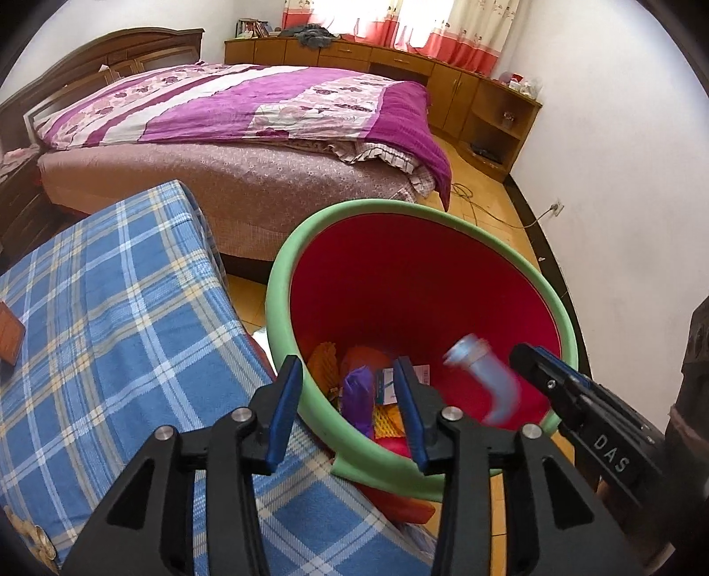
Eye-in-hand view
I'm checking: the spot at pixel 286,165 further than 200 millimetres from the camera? yes
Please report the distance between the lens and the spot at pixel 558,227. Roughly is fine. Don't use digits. one thousand one hundred forty-one millimetres
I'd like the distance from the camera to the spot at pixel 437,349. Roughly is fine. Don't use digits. three hundred sixty-one millimetres
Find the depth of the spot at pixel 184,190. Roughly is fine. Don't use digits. two hundred eighty-six millimetres
